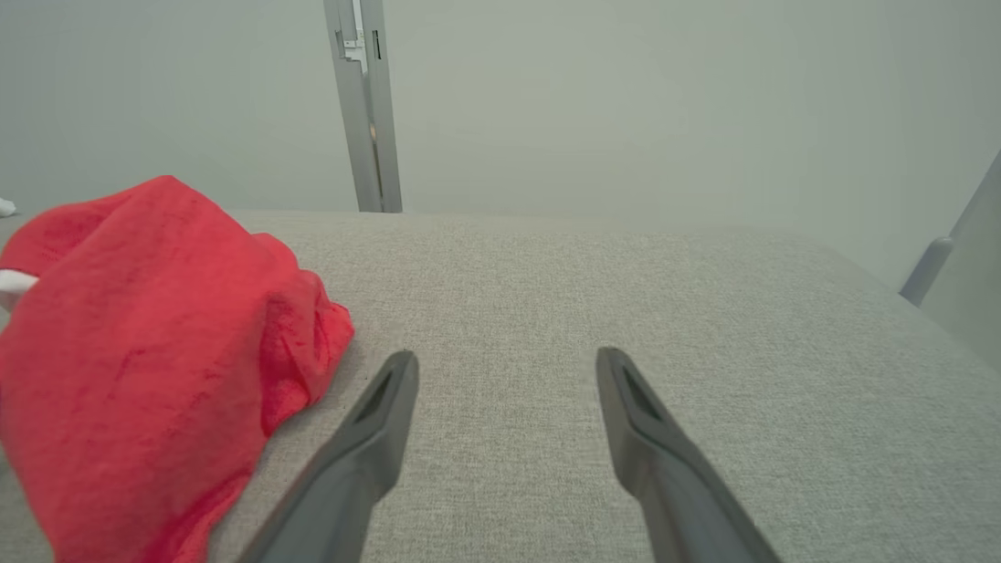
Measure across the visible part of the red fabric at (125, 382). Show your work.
Real size ≈ 14.1 cm
Edge pixels: (38, 522), (229, 217)
Size in pixels = √((229 − 38)² + (522 − 217)²) = 360 px
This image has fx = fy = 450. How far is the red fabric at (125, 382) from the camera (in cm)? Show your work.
Depth = focal length × real size / size in pixels = 450 × 14.1 / 360 = 17.6 cm
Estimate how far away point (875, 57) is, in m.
0.61
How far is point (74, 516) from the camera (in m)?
0.14
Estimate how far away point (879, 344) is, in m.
0.29
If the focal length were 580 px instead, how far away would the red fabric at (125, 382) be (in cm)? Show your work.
Depth = focal length × real size / size in pixels = 580 × 14.1 / 360 = 22.7 cm
